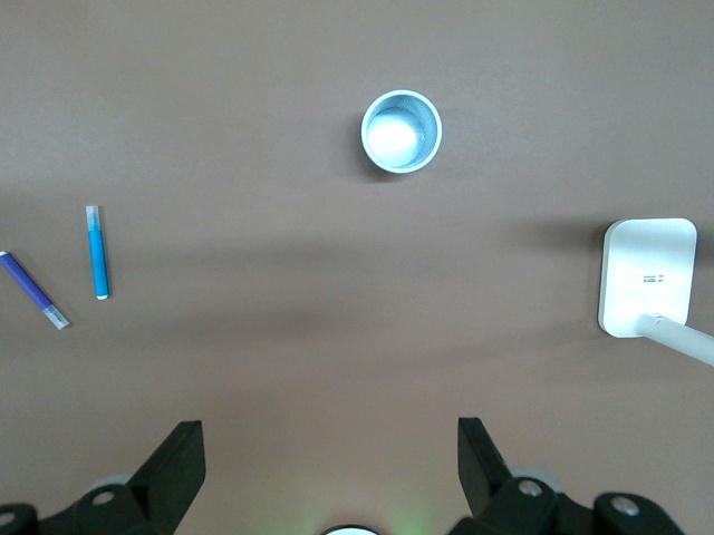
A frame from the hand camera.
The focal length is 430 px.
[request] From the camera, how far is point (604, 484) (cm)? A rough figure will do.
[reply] 68 cm
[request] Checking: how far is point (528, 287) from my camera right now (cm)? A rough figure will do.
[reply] 61 cm
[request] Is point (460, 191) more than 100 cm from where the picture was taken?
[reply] no
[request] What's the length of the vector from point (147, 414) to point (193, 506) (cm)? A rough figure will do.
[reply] 17 cm
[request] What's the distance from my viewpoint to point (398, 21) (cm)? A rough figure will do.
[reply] 54 cm
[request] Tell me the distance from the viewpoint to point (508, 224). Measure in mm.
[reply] 596 mm
